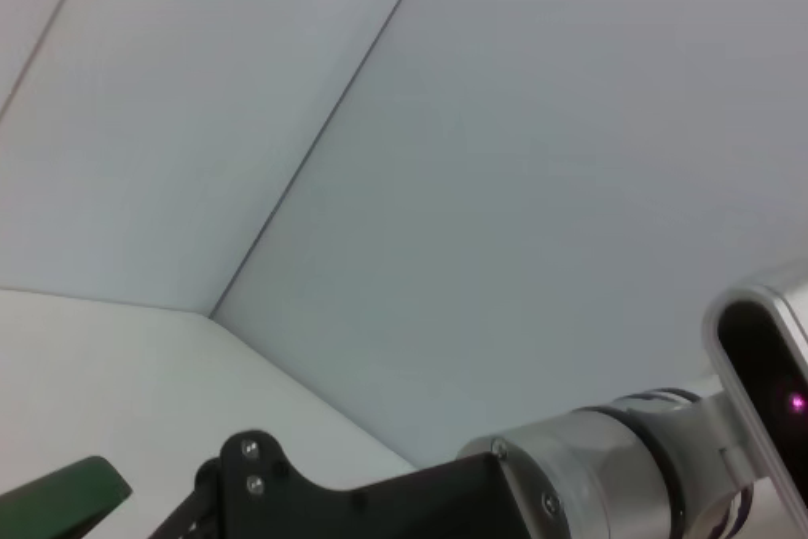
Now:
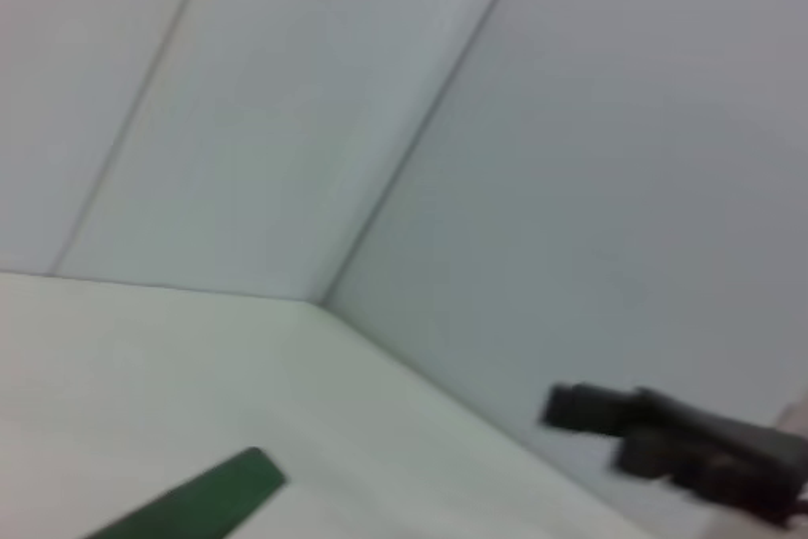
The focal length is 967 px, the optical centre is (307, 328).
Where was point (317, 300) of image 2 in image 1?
[207, 312]
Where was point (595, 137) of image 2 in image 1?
[479, 156]
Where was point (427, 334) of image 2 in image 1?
[315, 347]
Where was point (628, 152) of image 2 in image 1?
[510, 171]
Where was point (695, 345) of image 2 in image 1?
[571, 361]
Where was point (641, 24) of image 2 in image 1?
[524, 47]
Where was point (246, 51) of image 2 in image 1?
[125, 53]
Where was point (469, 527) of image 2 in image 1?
out of view
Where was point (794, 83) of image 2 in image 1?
[667, 110]
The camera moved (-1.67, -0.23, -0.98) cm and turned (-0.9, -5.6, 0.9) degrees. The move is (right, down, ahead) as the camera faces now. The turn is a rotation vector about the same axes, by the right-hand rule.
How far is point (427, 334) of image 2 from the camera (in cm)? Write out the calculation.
In image 1: (315, 347)
Lens distortion: small
With the camera's turn undone = (315, 347) rotated by (0.9, 5.6, -0.9) degrees = (410, 331)
Parallax in x = 410 - 427 = -17 px
Pixels from centre = 410 - 307 = 103 px
Depth = (focal length · move right - pixels from centre · move ahead) / parallax = (967 · (-1.67) - 103 · (-0.98)) / (-17) = (-1614.89 - (-100.94)) / (-17) = -1513.95 / (-17) = 89.1 cm
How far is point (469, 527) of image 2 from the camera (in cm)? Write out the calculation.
In image 1: out of view, so can't triangulate
Estimated depth ≈ 59.9 cm
